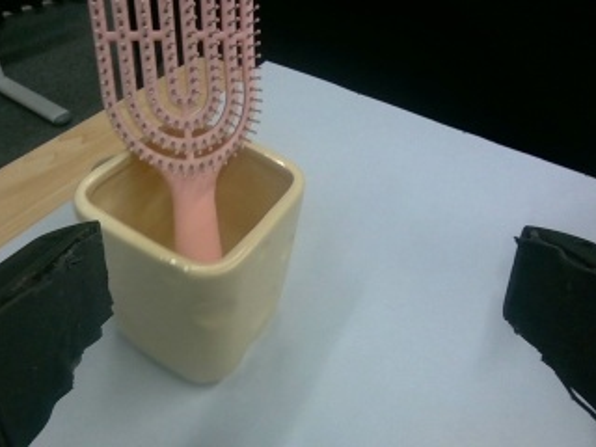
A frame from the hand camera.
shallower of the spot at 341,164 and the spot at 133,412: the spot at 133,412
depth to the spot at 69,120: 138.2 cm
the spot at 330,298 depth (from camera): 28.3 cm
